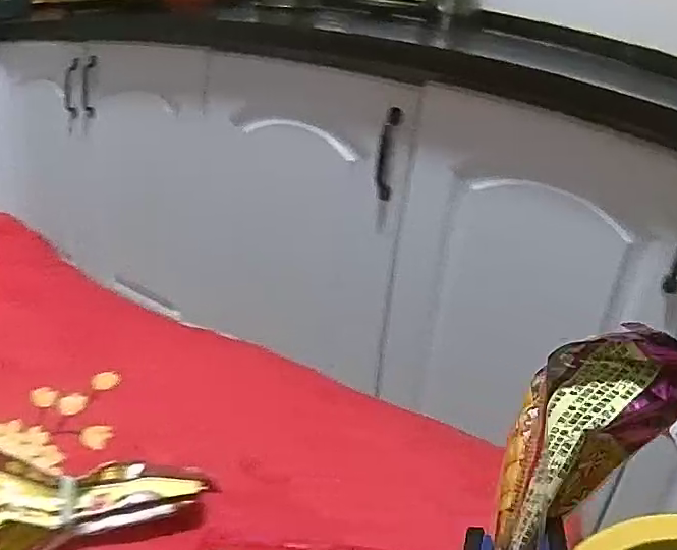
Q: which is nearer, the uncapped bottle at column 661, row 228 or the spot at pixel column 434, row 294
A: no uncapped bottle in view
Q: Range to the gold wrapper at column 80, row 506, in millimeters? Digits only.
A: 268
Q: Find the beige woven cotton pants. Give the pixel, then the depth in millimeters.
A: not in this picture
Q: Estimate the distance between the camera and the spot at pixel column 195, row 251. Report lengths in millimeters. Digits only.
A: 1131
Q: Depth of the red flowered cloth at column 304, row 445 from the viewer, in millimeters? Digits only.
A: 340
